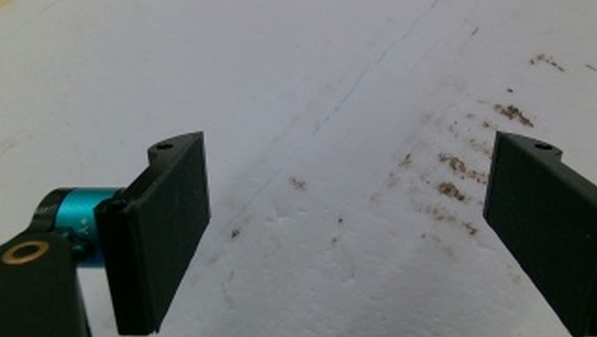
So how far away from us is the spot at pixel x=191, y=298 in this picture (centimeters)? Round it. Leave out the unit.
15
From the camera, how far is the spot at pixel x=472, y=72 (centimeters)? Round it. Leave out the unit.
18
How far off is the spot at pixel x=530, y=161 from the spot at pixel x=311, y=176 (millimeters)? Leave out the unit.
93
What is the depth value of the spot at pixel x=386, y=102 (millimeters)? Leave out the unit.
178
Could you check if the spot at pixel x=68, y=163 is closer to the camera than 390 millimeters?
Yes.
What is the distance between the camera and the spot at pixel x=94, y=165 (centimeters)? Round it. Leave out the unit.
18
